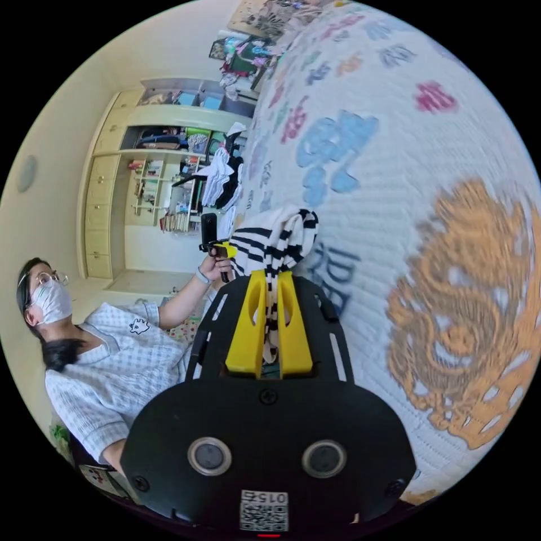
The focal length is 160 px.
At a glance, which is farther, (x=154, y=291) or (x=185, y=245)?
(x=185, y=245)

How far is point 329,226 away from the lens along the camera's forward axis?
0.543ft

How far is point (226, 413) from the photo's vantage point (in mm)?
38

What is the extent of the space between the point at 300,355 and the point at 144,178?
3.22 metres

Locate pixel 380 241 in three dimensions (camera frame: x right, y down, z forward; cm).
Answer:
(9.1, -2.8, 11.1)

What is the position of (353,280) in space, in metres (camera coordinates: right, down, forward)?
(0.077, 0.005, 0.137)

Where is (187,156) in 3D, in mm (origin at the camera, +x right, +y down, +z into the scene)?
(-1240, -1762, 1765)

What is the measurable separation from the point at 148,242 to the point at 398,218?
328.4 centimetres

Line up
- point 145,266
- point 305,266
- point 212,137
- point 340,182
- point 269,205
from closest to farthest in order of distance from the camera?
point 340,182
point 305,266
point 269,205
point 212,137
point 145,266

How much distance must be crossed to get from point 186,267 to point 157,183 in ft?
5.30

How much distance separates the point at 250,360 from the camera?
0.199 feet

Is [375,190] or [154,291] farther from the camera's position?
[154,291]

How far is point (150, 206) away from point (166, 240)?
26.85 inches

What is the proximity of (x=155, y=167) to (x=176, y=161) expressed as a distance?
38.8cm

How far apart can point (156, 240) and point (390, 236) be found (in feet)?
10.50

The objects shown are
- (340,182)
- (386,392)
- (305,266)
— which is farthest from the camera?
(305,266)

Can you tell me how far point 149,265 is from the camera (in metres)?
2.47

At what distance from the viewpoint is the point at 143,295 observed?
1826 mm

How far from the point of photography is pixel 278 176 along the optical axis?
29.2 cm

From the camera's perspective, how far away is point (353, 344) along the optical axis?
128mm

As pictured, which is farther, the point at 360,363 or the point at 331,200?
the point at 331,200

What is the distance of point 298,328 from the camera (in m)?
0.07

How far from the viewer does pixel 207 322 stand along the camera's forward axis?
0.254 feet
